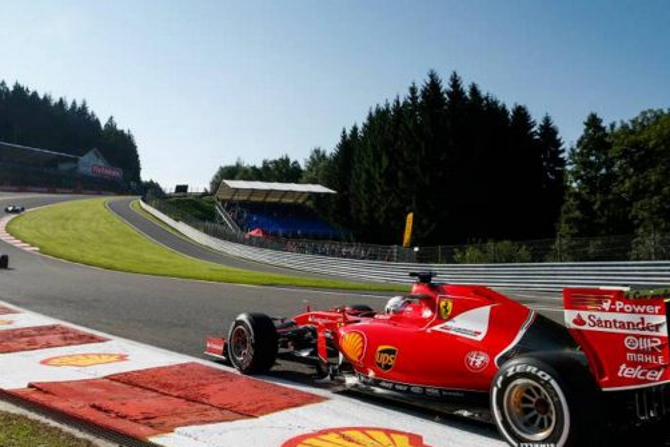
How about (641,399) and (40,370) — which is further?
(40,370)

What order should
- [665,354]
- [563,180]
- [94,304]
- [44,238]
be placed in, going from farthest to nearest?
[563,180] → [44,238] → [94,304] → [665,354]

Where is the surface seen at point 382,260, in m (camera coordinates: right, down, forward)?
(2.64, 2.11, 33.90)

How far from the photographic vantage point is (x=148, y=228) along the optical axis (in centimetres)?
5643

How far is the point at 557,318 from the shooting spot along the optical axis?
47.7 ft

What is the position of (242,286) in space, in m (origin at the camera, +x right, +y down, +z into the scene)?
(-3.36, 2.27, 21.43)

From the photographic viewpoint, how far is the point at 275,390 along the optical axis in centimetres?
732

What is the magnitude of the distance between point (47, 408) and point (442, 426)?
13.4 feet

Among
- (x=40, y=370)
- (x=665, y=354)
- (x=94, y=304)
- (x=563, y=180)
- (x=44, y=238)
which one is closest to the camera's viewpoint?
(x=665, y=354)

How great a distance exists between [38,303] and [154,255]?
2545cm

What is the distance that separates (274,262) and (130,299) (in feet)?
83.0

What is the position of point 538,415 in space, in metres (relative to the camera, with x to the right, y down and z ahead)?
(1.70, 1.61, 5.11)

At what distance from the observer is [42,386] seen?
6.95 m

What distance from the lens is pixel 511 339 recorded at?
224 inches

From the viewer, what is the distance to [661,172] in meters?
45.3

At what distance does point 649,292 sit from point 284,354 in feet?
15.3

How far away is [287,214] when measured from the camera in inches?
2949

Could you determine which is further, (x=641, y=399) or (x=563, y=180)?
(x=563, y=180)

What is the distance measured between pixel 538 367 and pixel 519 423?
0.59 metres

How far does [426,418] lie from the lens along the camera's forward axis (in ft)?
20.7

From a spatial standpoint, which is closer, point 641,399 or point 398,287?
point 641,399

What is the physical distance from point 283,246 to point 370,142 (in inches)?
966

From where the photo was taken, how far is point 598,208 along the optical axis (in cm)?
5068
